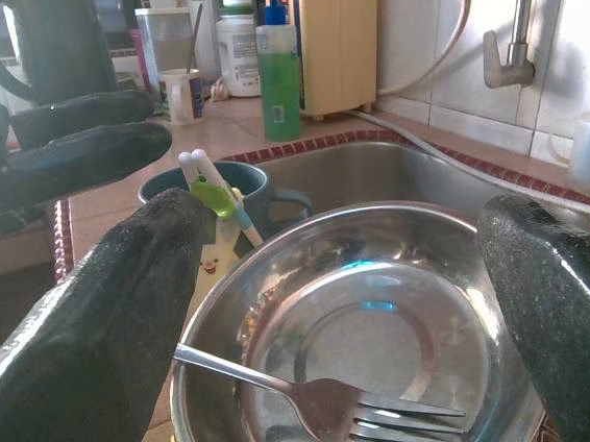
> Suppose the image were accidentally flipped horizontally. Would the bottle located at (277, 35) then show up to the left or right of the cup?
left
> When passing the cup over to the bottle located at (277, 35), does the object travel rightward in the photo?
yes
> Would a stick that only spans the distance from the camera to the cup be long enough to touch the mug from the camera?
yes
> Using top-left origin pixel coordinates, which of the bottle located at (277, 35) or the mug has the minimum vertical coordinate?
the bottle
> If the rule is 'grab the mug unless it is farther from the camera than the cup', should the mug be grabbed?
yes
